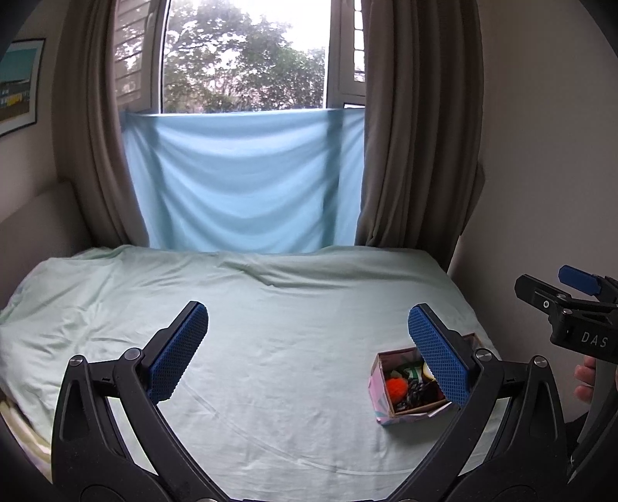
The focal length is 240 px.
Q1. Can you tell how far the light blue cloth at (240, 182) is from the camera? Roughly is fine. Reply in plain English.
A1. The depth is 110 cm.

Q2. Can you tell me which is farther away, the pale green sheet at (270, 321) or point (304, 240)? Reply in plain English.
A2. I'd go with point (304, 240).

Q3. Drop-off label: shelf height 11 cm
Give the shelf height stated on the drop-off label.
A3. 11 cm

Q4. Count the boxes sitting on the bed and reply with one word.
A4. One

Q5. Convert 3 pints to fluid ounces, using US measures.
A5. 48 fluid ounces

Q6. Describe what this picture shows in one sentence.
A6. A gripper's black jaws with blue pads reach over a bed with a pale green sheet, where a small box of items sits in front of a curtained window partly covered by a light blue cloth.

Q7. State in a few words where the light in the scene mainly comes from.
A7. Daylight through the window

